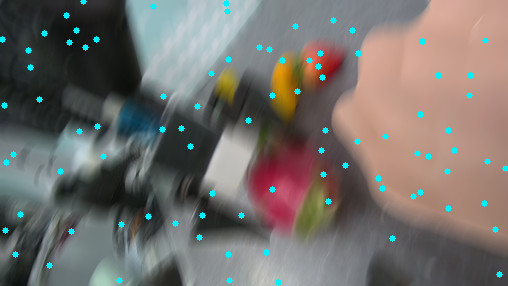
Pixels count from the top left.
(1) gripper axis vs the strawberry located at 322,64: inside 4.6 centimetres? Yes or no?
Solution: no
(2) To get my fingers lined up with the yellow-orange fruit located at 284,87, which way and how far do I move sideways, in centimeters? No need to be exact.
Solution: 2 centimetres right
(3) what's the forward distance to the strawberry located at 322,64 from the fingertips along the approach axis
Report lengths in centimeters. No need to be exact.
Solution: 27 centimetres
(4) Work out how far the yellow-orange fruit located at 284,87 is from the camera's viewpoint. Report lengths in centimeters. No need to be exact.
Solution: 32 centimetres
